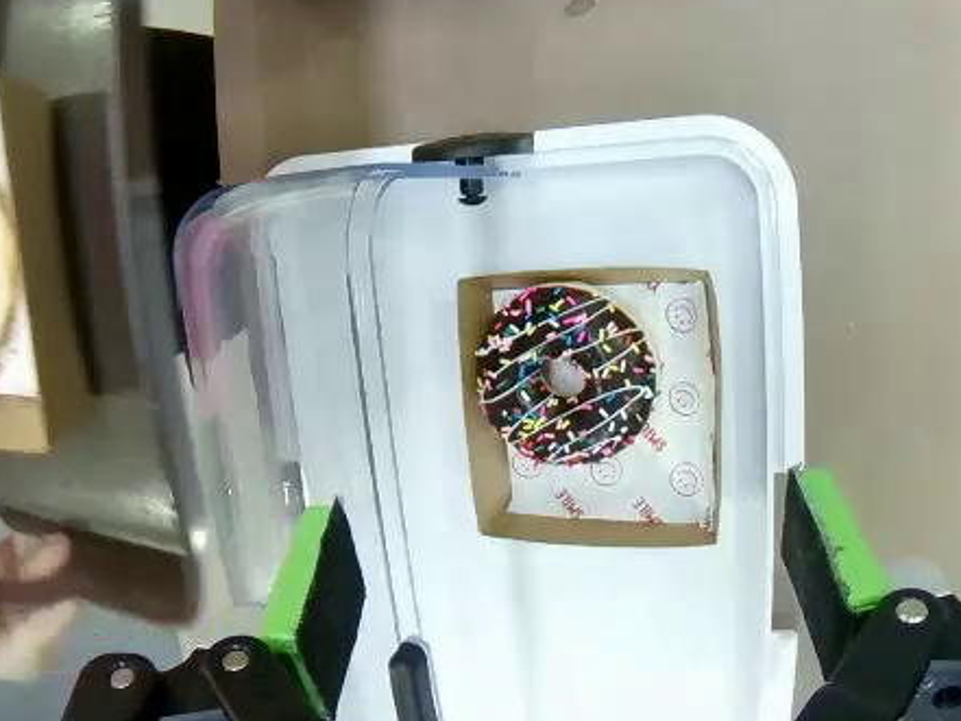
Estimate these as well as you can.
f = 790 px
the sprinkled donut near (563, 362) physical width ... 9.0 centimeters.
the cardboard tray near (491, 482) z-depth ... 42.0 centimeters.
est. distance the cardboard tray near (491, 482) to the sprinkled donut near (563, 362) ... 9.1 centimeters.
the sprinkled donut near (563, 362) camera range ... 38.0 centimeters.
